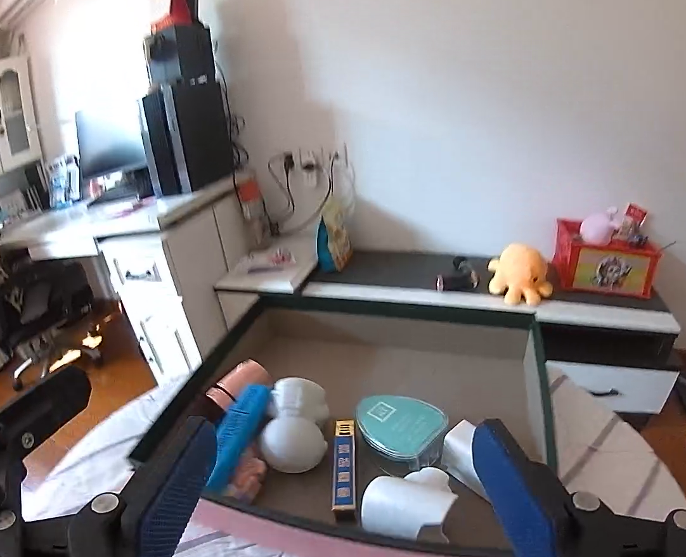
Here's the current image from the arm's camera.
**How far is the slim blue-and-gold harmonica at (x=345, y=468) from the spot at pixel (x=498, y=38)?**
Going straight from the slim blue-and-gold harmonica at (x=345, y=468) to the spot at pixel (x=498, y=38) covers 126.9 cm.

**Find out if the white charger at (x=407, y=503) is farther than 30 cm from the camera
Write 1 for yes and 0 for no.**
0

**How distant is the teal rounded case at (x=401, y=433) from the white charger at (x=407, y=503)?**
The straight-line distance between the white charger at (x=407, y=503) and the teal rounded case at (x=401, y=433) is 6.9 cm.

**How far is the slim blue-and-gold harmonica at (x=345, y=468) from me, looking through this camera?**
Relative to the camera, the slim blue-and-gold harmonica at (x=345, y=468) sits at a depth of 24.3 cm.

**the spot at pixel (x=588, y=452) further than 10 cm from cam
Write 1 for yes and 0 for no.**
1

